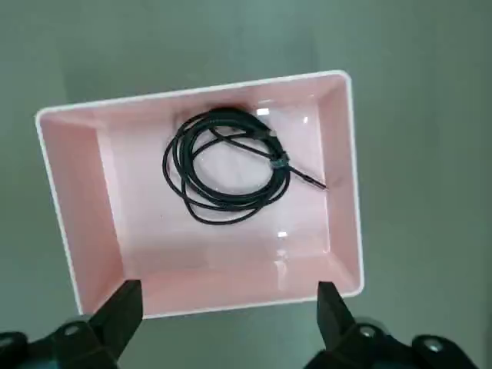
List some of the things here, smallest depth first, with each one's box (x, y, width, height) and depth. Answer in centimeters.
coiled black cable: [162, 108, 164, 117], 38.4 cm
pink plastic tray: [36, 71, 328, 246], 41.9 cm

